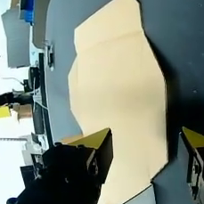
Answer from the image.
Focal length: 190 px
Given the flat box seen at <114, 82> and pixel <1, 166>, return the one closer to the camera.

The flat box seen at <114, 82>

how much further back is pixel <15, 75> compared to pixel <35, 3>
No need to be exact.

59 in

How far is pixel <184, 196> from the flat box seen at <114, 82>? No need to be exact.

5 in

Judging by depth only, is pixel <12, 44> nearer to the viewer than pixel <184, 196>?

No

